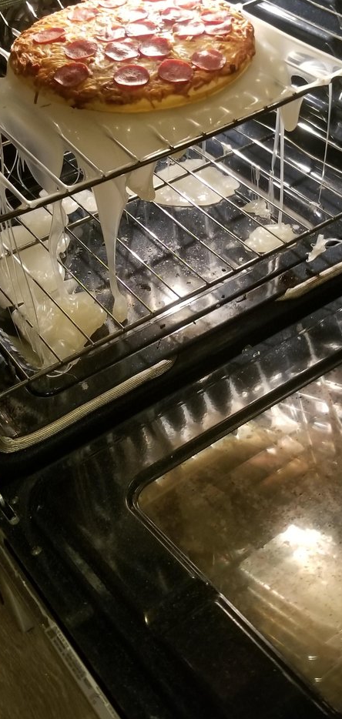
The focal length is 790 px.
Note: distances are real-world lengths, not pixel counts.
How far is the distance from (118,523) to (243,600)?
18cm

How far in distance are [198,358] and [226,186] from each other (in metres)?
0.36

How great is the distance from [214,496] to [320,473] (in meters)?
0.15

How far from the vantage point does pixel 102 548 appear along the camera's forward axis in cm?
102

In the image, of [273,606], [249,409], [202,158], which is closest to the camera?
[273,606]

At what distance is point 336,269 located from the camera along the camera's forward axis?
124 cm

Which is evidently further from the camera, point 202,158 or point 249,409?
point 202,158

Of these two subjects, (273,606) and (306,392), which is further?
(306,392)

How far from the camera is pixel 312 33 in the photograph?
1.23 m

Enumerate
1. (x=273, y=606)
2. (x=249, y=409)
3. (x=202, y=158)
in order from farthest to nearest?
(x=202, y=158) → (x=249, y=409) → (x=273, y=606)

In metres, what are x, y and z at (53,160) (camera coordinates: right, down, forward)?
(-0.15, -0.26, 1.00)

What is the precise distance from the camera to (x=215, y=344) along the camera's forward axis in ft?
3.91

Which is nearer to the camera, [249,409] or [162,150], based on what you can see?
[162,150]

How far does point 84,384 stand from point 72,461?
0.11m

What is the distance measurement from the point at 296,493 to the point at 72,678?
39 cm

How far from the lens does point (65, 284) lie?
1.22 m

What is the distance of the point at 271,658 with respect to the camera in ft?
3.03

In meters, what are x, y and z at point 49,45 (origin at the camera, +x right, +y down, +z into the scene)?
(-0.16, -0.42, 1.04)

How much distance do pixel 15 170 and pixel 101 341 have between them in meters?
0.45

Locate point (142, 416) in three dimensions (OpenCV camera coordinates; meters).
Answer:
(-0.04, 0.08, 1.15)

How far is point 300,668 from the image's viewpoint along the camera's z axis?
920mm

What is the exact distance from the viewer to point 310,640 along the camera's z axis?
3.09 ft

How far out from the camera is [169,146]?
98cm
